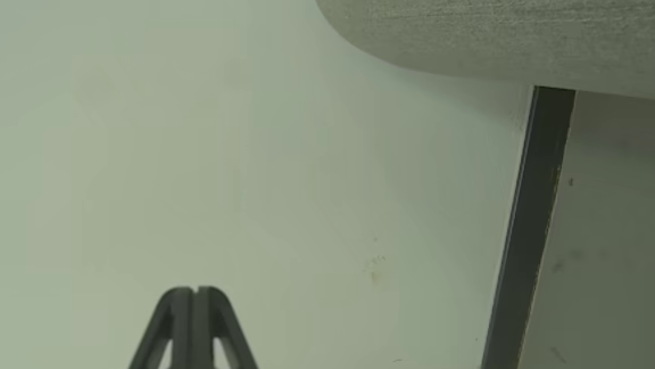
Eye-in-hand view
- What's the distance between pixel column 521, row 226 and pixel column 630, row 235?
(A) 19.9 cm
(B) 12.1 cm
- (B)
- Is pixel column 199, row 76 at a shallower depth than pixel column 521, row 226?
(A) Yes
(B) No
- (A)
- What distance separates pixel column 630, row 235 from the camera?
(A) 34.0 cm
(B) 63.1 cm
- (B)
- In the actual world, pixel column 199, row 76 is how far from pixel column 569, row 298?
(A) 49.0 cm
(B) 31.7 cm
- (A)
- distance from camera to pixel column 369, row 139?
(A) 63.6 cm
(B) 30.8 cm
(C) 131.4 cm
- (A)
